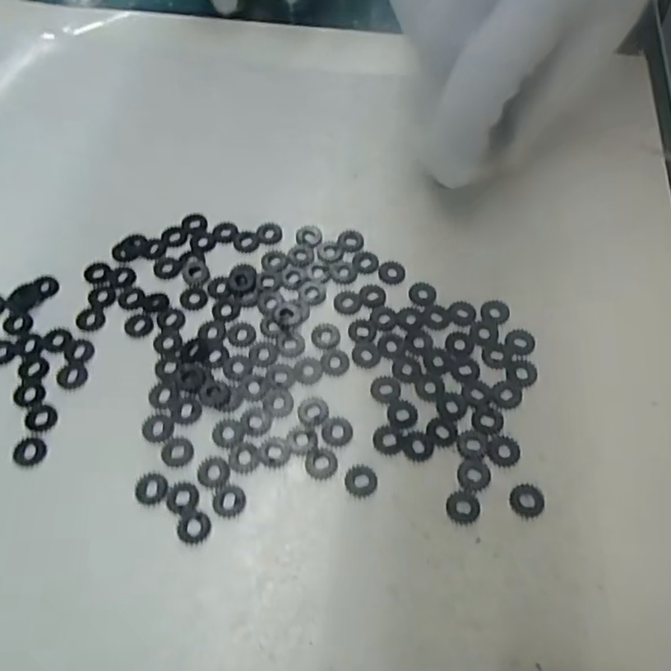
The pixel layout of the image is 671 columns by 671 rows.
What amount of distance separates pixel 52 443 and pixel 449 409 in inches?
5.43

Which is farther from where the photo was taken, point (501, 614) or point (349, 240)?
point (349, 240)

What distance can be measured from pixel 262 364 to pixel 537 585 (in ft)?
0.380

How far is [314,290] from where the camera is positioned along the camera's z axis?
23.0cm

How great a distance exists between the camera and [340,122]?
276mm

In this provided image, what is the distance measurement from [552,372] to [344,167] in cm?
12.8

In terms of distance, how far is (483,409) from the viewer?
205 millimetres

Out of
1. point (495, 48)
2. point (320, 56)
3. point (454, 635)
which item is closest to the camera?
point (454, 635)

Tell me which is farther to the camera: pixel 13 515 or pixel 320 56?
pixel 320 56

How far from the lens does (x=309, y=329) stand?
0.725ft

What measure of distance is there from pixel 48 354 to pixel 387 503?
0.442 ft

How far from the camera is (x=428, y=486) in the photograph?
193 mm

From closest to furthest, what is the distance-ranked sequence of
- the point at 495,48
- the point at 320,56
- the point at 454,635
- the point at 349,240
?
1. the point at 454,635
2. the point at 495,48
3. the point at 349,240
4. the point at 320,56

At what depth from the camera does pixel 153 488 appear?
0.629ft

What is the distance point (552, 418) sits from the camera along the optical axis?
0.202 meters

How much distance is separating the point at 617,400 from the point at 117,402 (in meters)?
0.178

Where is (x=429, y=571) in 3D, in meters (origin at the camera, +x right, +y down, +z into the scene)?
(0.029, 0.074, 0.182)

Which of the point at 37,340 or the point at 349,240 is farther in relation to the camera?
the point at 349,240

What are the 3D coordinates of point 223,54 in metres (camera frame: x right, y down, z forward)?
(-0.058, -0.145, 0.299)

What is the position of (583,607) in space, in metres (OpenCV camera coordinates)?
(0.073, 0.081, 0.173)

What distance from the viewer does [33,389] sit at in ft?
0.684

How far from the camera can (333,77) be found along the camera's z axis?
29.0cm

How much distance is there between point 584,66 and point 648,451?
0.486ft
